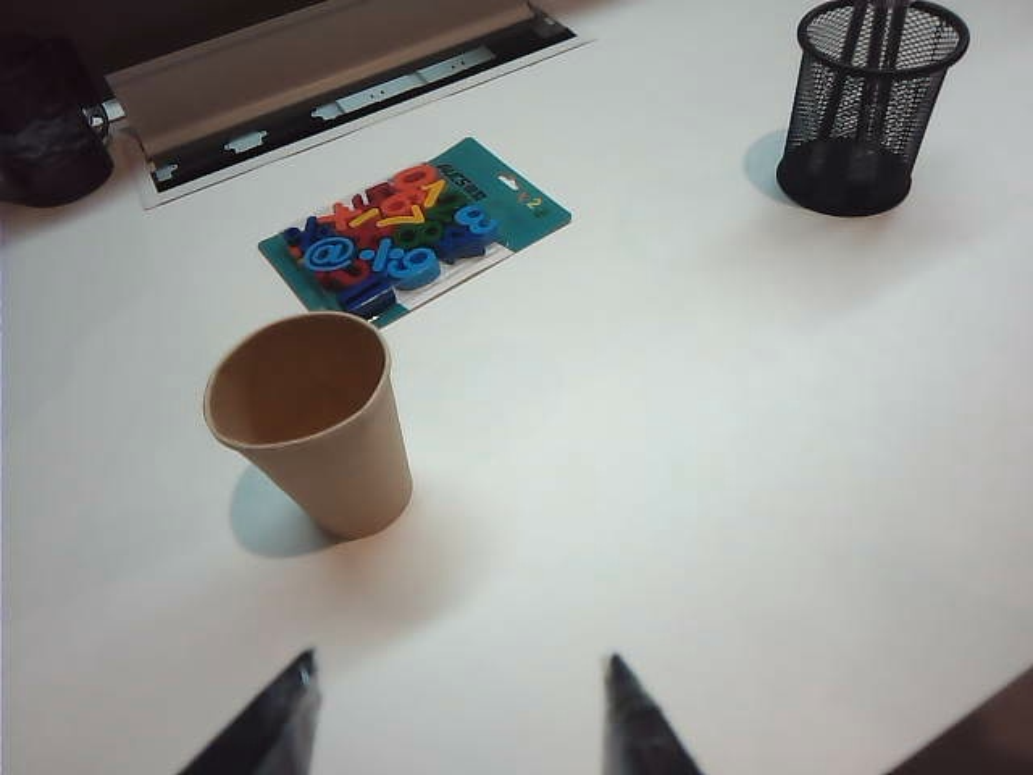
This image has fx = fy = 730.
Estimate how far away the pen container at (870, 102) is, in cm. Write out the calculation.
Physical span ≈ 7.6 cm
Edges: (794, 95), (929, 116)
Apparent span = sqrt((929 - 794)^2 + (116 - 95)^2) = 137 px
Distance from the camera = focal length * physical span / apparent span = 730 * 7.6 / 137 = 40.5 cm
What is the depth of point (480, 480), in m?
0.368
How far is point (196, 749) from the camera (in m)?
0.301
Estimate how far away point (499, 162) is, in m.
0.538
